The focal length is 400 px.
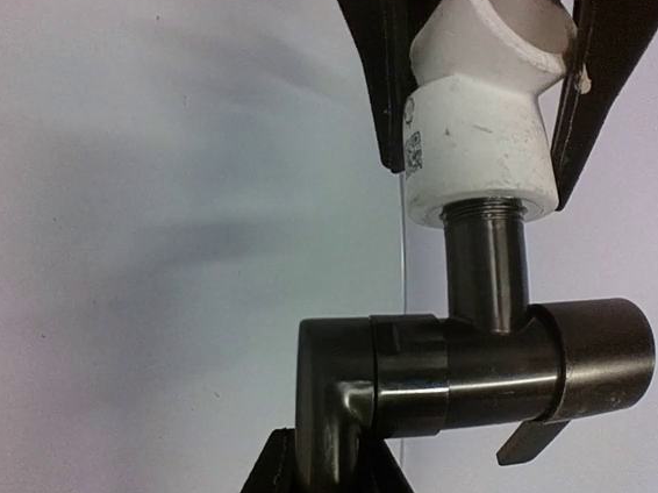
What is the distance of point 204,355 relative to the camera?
0.272 meters

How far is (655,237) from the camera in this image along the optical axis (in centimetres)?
38.6

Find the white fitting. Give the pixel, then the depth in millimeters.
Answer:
(483, 137), 75 millimeters

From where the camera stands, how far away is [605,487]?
1.365 feet

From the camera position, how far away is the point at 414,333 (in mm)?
78

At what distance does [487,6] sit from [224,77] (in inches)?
10.41

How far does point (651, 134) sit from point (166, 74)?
53.4cm

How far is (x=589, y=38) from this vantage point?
0.061m

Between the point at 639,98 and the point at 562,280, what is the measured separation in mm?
263

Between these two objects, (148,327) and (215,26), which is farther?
(215,26)

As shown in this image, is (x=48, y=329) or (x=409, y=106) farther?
(x=48, y=329)

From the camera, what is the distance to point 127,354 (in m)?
0.222

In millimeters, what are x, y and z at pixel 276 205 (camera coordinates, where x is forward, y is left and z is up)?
(337, 45, 35)

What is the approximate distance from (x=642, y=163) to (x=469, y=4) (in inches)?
19.25

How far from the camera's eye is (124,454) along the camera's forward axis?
0.212m

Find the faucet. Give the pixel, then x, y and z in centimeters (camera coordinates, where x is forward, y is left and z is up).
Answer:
[483,365], at (7.3, -3.0, -2.4)

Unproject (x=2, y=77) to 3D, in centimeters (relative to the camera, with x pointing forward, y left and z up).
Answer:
(15.5, 17.8, 9.3)

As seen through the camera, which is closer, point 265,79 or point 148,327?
point 148,327

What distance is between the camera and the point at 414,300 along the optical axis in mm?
583
